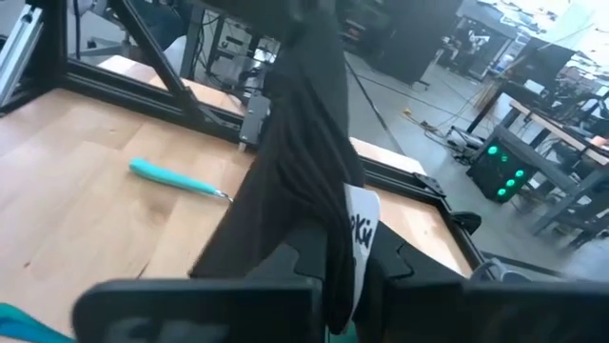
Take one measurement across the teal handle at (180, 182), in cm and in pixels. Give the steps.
True size ≈ 10.5 cm
Endpoints: (131, 163), (211, 195)
Size in the image = sqrt((211 - 131)^2 + (195 - 163)^2) = 86 px
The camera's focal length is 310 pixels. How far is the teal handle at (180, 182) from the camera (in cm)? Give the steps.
Distance from the camera = focal length * true size / size in the image = 310 * 10.5 / 86 = 37.8 cm
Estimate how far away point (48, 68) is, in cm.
44.8
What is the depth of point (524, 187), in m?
3.26
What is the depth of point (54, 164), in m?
0.35
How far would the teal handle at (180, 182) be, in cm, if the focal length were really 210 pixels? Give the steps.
Distance from the camera = focal length * true size / size in the image = 210 * 10.5 / 86 = 25.6 cm
